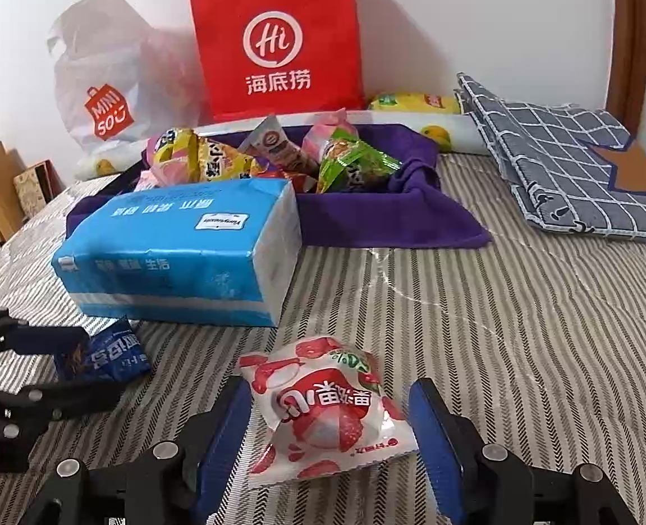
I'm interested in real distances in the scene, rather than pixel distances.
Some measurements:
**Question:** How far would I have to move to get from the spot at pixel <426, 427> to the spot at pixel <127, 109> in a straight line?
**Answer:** 56.3 centimeters

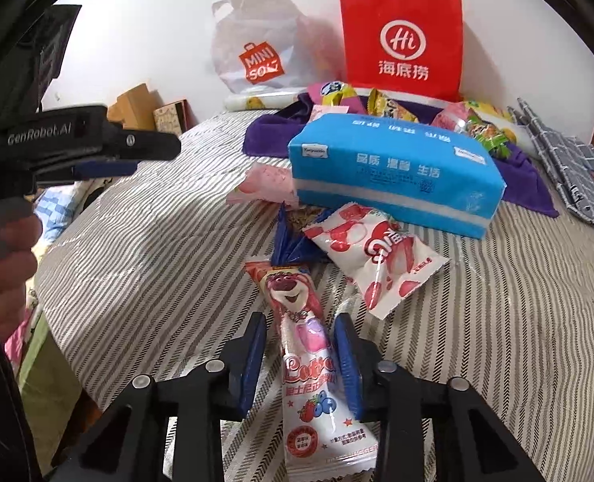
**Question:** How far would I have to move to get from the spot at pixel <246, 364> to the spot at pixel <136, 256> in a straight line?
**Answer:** 16.3 centimeters

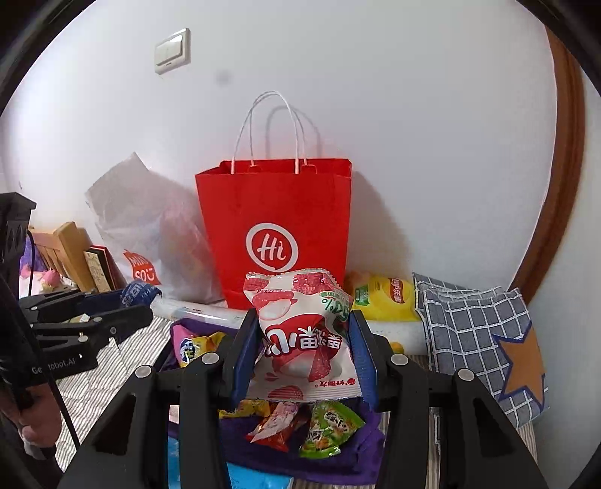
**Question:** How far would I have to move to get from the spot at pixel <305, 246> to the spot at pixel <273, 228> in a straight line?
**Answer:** 5.2 centimeters

